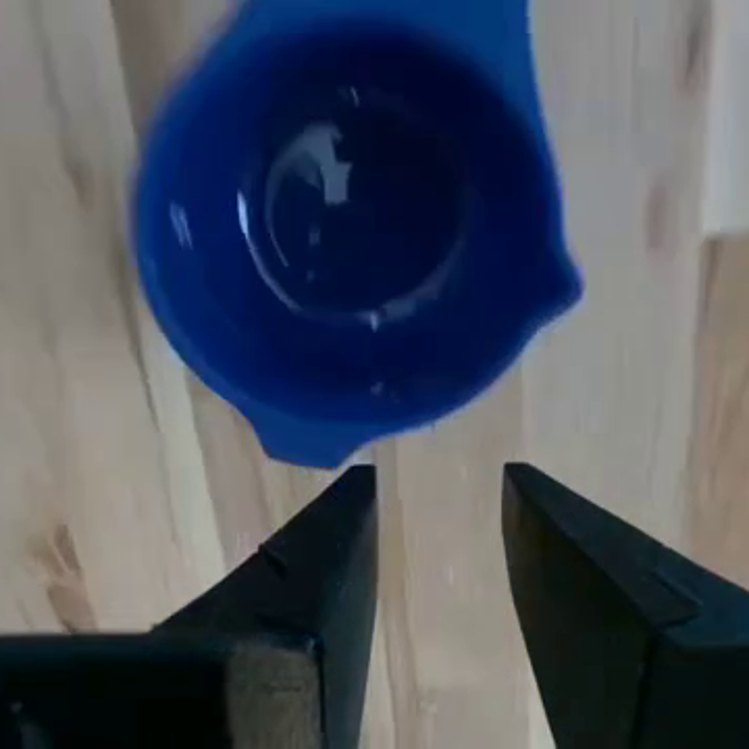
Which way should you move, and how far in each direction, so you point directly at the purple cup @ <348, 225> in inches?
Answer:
0.8 inches left, 1.3 inches up.
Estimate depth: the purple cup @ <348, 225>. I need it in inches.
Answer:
6.3 inches.
